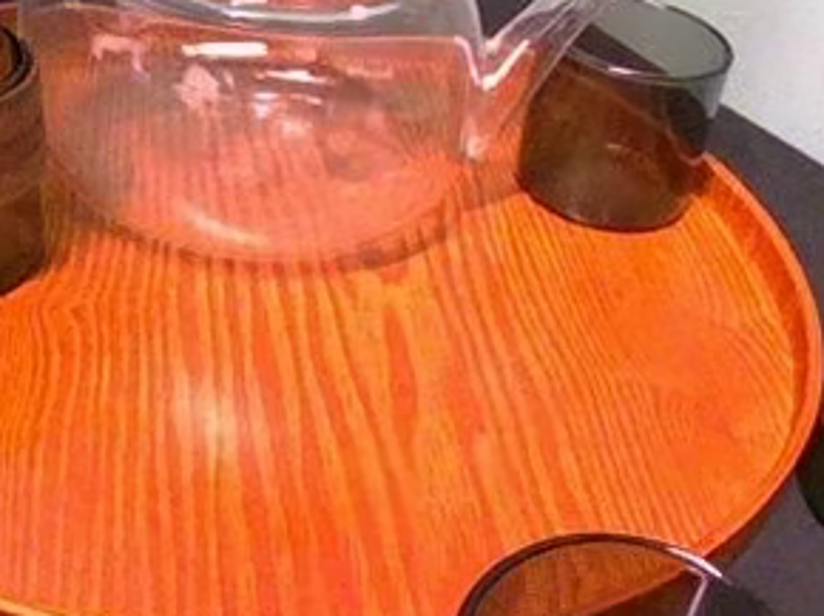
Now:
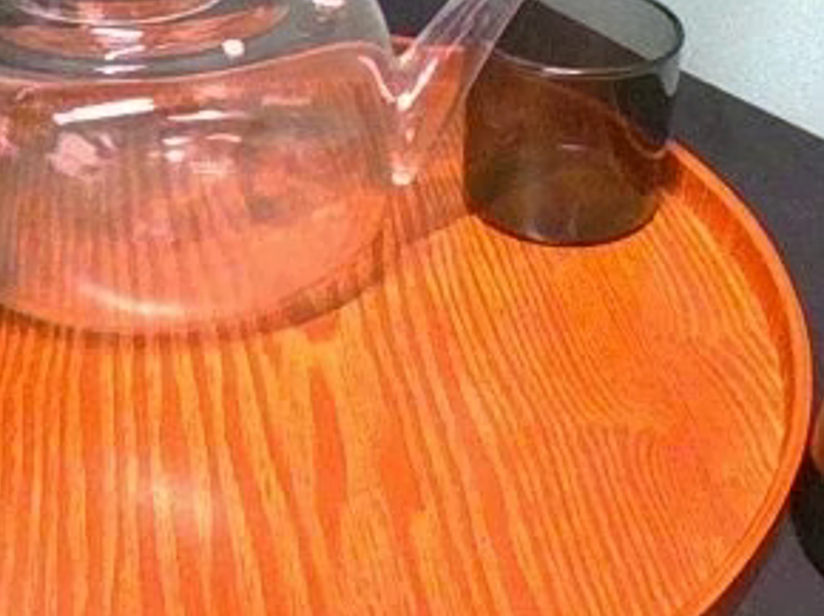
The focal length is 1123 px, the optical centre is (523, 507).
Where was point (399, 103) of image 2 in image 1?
[483, 84]
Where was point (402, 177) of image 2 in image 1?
[474, 150]
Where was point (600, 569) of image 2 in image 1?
[636, 497]
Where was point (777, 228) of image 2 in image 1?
[787, 239]
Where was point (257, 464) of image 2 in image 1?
[337, 379]
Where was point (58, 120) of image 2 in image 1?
[188, 53]
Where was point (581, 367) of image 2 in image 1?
[619, 333]
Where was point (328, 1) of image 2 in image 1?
out of view
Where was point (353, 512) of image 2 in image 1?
[423, 428]
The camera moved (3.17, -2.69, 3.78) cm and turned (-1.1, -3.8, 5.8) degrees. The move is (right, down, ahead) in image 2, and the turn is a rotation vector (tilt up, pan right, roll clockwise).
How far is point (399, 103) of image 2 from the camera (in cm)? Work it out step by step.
In image 1: (483, 84)
Lens distortion: small
Without the rotation = (483, 84) rotated by (1.1, 3.8, -5.8) degrees = (513, 62)
Disparity in x = 513 - 399 = 114 px
Pixels from centre = 513 - 523 = -10 px
Depth = (focal length × move right - pixels from centre × move ahead) / disparity = (1123 × 3.17 - (-10) × 3.78) / 114 = (3559.91 - (-37.8)) / 114 = 3597.71 / 114 = 31.6 cm
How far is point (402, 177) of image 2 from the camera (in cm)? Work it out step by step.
In image 1: (474, 150)
Lens distortion: small
Without the rotation = (474, 150) rotated by (1.1, 3.8, -5.8) degrees = (511, 130)
Disparity in x = 511 - 402 = 109 px
Pixels from centre = 511 - 523 = -12 px
Depth = (focal length × move right - pixels from centre × move ahead) / disparity = (1123 × 3.17 - (-12) × 3.78) / 109 = (3559.91 - (-45.36)) / 109 = 3605.27 / 109 = 33.1 cm
